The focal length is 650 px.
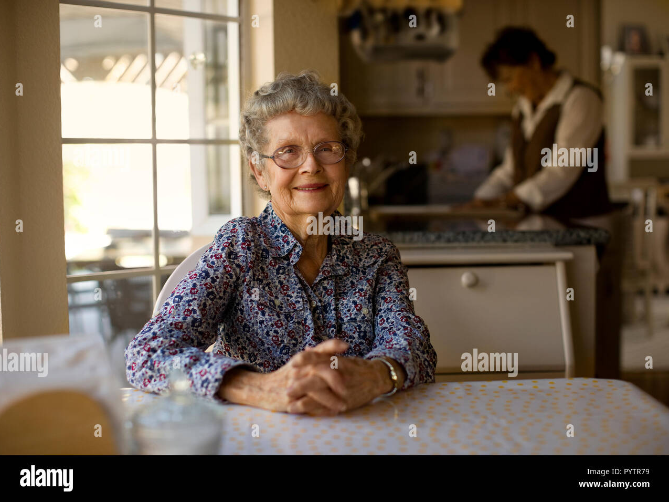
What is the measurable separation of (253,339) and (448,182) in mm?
4357

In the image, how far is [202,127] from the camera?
7.79 feet

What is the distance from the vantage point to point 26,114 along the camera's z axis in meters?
1.90

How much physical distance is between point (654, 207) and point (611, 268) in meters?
1.92

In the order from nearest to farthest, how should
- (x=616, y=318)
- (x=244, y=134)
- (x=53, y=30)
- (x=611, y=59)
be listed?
(x=244, y=134) < (x=53, y=30) < (x=616, y=318) < (x=611, y=59)

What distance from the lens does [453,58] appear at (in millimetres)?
5308

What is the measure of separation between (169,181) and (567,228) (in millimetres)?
1363

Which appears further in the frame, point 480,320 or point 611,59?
point 611,59

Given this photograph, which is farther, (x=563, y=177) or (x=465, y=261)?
(x=563, y=177)

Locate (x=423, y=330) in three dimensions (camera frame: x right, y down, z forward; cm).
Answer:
(18, 16, 128)

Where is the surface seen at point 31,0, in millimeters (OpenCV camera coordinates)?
(-872, -722, 1869)

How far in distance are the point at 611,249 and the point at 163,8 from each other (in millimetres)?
2287

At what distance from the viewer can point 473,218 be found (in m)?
3.23

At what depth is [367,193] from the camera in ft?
10.9

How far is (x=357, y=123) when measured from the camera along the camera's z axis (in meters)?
1.48

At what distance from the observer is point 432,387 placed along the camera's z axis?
3.59 feet

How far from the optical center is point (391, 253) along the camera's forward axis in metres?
1.46

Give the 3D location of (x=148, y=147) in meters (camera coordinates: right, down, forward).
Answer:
(-0.64, -0.35, 2.21)

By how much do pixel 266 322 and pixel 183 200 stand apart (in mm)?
1155

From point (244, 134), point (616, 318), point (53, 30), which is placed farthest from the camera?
point (616, 318)

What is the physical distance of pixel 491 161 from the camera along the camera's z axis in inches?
219

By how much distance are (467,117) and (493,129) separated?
0.80 feet

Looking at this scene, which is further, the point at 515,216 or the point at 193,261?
the point at 515,216
